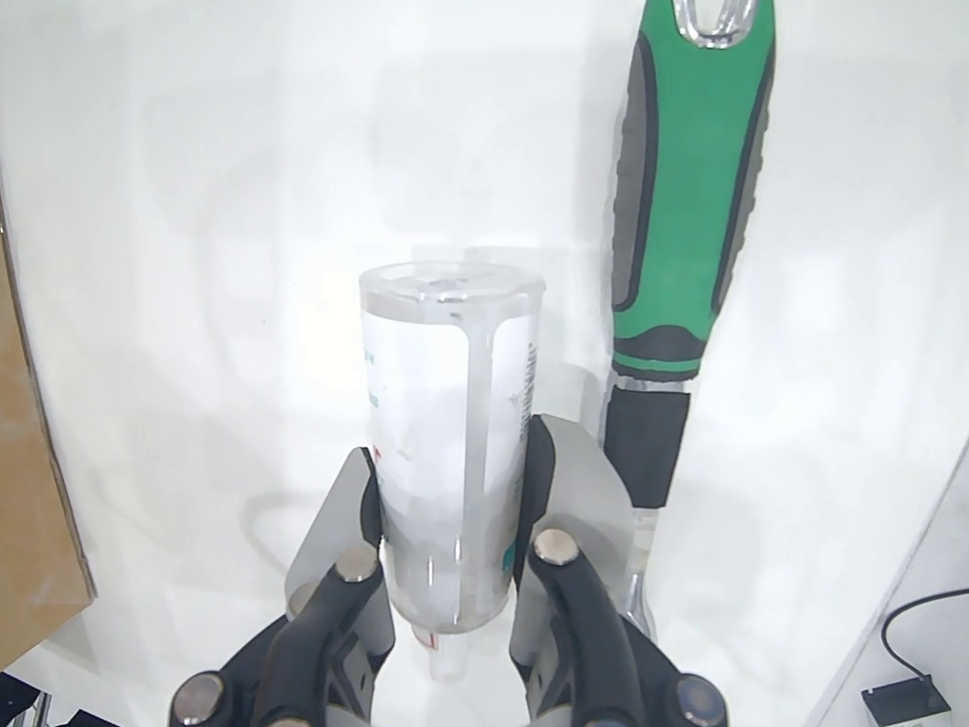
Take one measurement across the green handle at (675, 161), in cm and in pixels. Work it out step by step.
Real span ~ 2.8 cm
Edges: (620, 154), (755, 173)
Apparent span = sqrt((755 - 620)**2 + (173 - 154)**2) = 136 px
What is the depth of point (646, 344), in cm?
10.6
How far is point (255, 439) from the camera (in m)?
0.176
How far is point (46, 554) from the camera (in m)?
0.214
